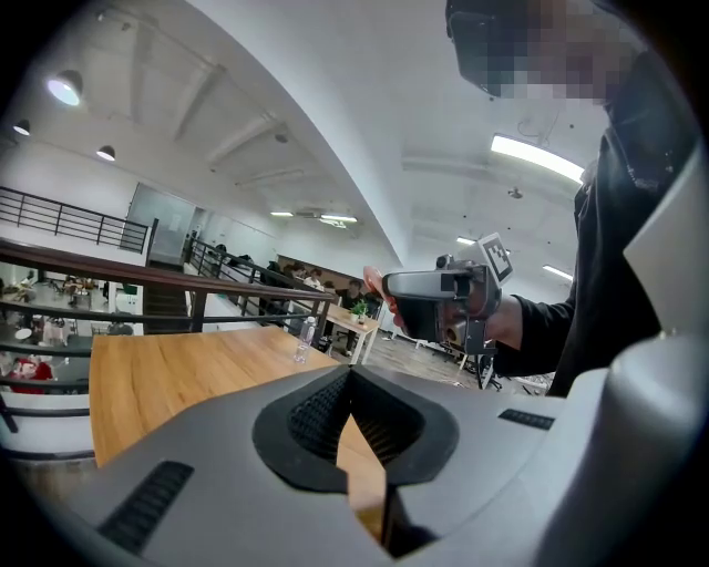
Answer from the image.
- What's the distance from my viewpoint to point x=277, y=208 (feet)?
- 17.3 ft
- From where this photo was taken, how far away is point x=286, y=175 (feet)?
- 11.3 ft
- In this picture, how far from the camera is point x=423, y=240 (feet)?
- 14.0 ft
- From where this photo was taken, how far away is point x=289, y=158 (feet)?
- 9.5 ft
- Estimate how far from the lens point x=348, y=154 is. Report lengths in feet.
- 3.8 ft
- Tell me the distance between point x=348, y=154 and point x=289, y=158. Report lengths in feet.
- 8.8 ft
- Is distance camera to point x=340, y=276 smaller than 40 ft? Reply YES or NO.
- YES
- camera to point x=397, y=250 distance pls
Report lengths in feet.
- 10.5 ft
